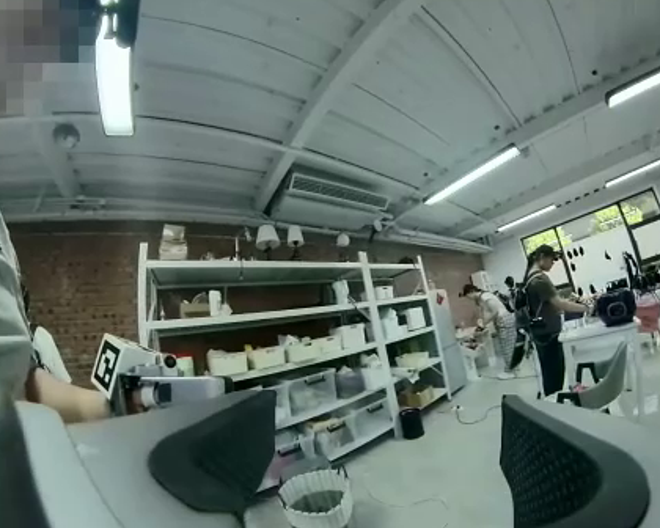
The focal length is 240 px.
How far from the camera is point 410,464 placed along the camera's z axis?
1.487 metres

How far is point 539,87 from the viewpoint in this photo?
1.381 m

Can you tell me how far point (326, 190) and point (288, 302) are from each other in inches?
50.12

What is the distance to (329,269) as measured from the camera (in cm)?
247.2

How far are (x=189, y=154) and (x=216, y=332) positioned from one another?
165.5 centimetres

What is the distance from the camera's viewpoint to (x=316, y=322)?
2721mm

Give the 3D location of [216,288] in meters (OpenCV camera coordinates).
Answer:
(-1.103, 0.220, 2.277)

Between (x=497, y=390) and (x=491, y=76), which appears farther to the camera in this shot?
(x=497, y=390)

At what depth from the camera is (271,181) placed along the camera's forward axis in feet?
7.726

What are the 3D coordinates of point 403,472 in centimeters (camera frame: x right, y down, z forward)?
(49.5, 163.3, 141.5)

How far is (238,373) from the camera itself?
1.656 metres

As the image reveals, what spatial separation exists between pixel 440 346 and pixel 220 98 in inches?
135.26

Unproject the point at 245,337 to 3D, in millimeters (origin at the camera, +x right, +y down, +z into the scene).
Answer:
(-846, 703, 2307)

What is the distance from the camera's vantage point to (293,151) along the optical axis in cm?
196.1

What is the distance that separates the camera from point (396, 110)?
1.852 meters

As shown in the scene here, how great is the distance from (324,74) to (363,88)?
0.335 metres

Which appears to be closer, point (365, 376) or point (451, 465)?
point (451, 465)

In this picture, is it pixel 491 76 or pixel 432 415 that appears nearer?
pixel 491 76

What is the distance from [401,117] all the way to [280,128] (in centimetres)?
106.1

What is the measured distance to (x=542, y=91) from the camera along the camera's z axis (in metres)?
1.413

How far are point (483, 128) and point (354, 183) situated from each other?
1585 millimetres
